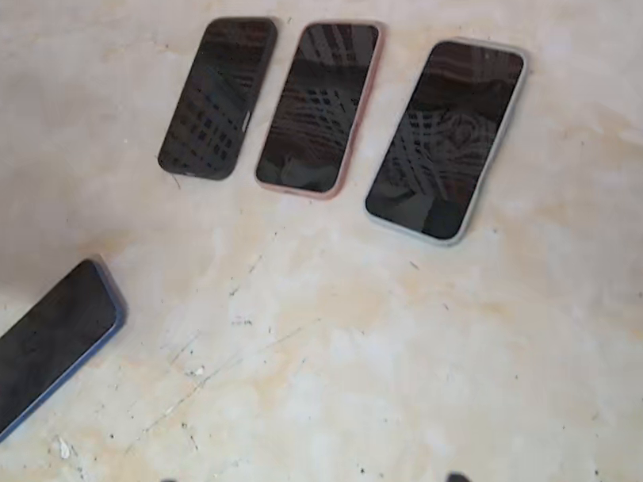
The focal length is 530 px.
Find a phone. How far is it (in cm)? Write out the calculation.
Position in the image: (317, 114)
Edge pixels: (294, 192), (342, 23)
Size in pixels = sqrt((342 - 294)^2 + (192 - 23)^2) = 176 px
Real size ≈ 14.6 cm
Distance from the camera = focal length * real size / size in pixels = 530 * 14.6 / 176 = 44.0 cm
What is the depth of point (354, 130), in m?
0.415
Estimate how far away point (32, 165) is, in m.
0.525
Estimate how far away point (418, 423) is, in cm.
32.7
